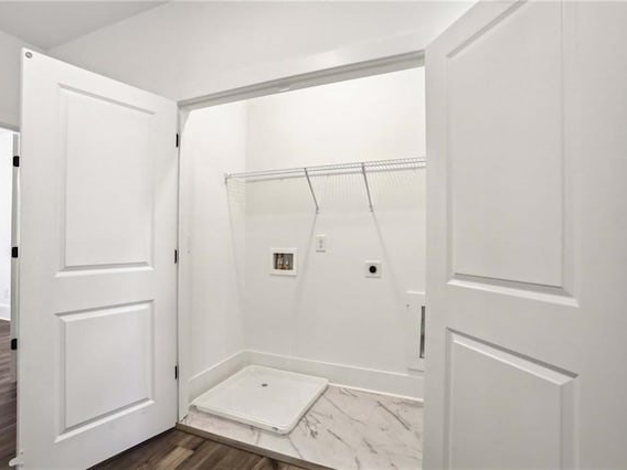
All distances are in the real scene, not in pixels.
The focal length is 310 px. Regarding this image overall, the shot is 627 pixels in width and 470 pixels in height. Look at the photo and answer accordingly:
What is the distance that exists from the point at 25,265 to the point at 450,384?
184 cm

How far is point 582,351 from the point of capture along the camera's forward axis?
787 mm

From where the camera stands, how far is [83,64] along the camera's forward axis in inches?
86.5

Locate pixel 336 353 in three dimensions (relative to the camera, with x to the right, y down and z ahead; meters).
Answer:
(0.18, 0.98, 2.57)

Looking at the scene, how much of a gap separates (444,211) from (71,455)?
202 cm

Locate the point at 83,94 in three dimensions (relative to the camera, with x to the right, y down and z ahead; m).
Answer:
(-1.14, -0.70, 1.51)

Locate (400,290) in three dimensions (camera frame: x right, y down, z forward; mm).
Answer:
(658, 425, 2381)

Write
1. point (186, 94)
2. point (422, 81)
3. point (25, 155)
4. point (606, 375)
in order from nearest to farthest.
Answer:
point (606, 375) → point (25, 155) → point (186, 94) → point (422, 81)

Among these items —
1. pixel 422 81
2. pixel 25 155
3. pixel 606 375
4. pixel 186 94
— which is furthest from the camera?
pixel 422 81

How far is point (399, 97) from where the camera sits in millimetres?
2388

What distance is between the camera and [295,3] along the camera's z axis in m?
1.59

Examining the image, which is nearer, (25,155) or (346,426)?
(25,155)

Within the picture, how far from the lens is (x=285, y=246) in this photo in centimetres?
275

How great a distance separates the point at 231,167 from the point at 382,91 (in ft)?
4.55

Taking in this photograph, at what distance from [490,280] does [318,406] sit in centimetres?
168

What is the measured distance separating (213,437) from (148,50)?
2422mm

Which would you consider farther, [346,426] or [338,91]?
[338,91]

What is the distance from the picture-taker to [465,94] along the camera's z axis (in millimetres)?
1122

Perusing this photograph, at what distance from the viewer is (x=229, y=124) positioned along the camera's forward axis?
2646 millimetres

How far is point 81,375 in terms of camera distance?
4.89ft

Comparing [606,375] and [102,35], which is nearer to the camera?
[606,375]

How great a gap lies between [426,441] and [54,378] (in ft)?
5.48

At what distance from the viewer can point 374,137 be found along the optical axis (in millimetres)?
2463
